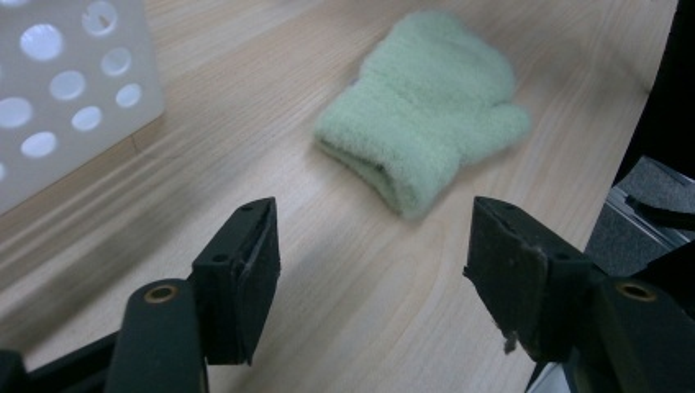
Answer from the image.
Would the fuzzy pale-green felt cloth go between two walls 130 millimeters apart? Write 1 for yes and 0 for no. 1
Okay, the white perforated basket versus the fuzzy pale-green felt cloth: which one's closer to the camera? the white perforated basket
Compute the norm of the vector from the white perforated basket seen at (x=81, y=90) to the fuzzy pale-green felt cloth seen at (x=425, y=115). 127 millimeters
